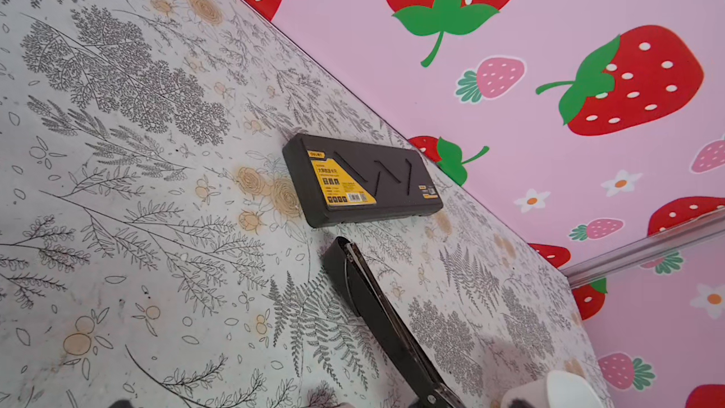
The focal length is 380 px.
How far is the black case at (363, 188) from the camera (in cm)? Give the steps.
True size ≈ 9.4 cm
Edge pixels: (358, 141), (367, 220)
Apparent size = √((367 - 358)² + (220 - 141)²) = 80 px
Distance = focal length · true size / apparent size = 380 · 9.4 / 80 = 44.6 cm
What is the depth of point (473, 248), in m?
0.59
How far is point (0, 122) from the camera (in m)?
0.23
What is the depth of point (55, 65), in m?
0.27
